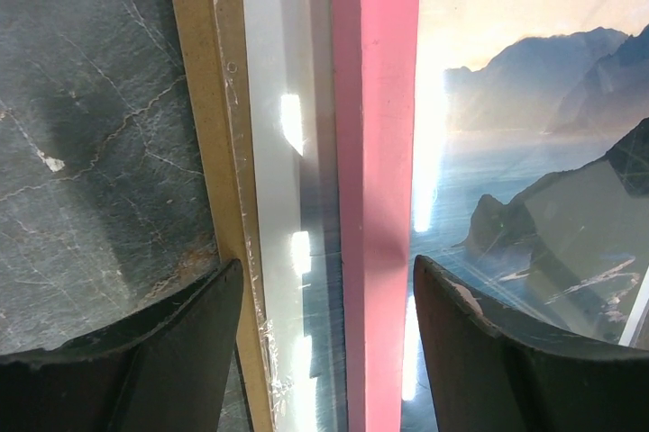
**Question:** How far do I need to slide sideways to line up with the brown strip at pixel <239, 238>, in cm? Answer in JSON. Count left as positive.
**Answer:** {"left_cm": 3.3}

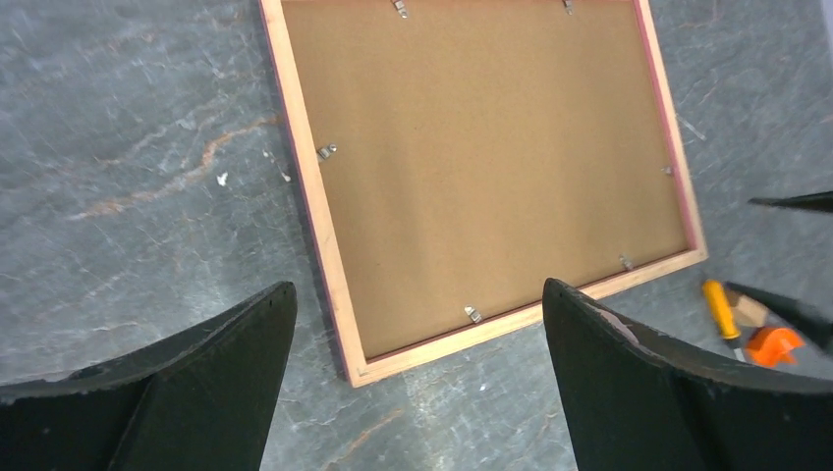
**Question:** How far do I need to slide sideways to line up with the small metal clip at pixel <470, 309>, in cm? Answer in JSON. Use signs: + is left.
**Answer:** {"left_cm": -4.5}

